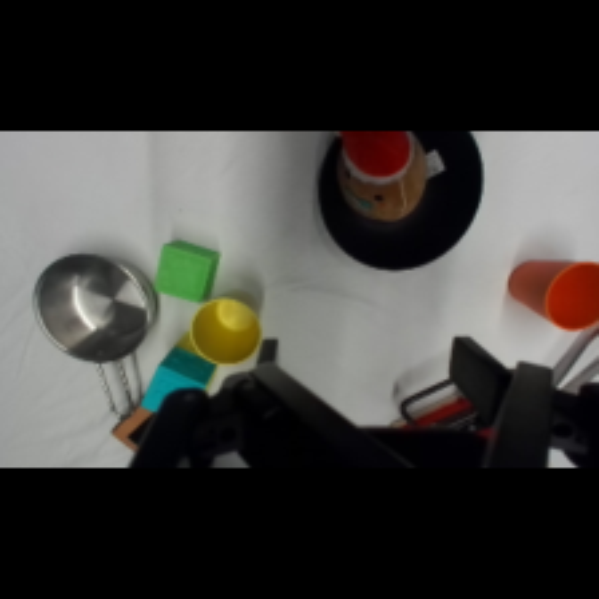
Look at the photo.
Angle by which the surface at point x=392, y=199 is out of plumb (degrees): 39
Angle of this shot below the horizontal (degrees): 77
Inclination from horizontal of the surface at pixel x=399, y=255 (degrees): 55
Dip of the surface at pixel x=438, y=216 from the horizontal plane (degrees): 54
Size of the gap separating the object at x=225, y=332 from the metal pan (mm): 56
